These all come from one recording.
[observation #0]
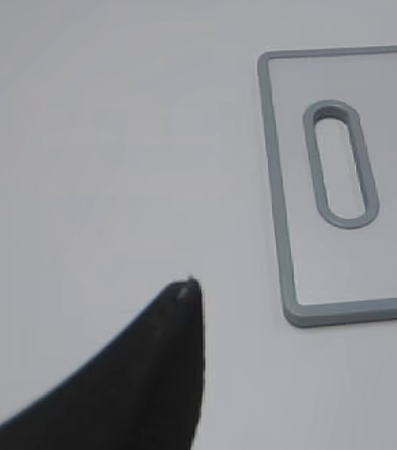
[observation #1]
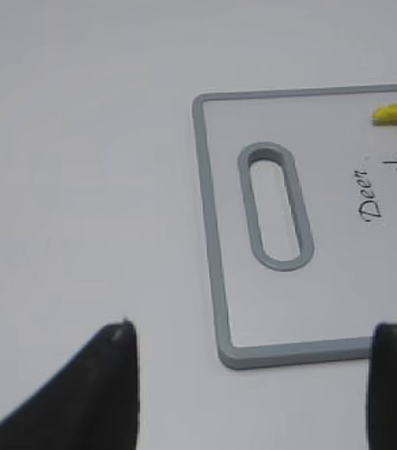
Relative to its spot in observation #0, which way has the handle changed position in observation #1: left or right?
left
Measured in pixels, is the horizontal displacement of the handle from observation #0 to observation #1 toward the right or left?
left
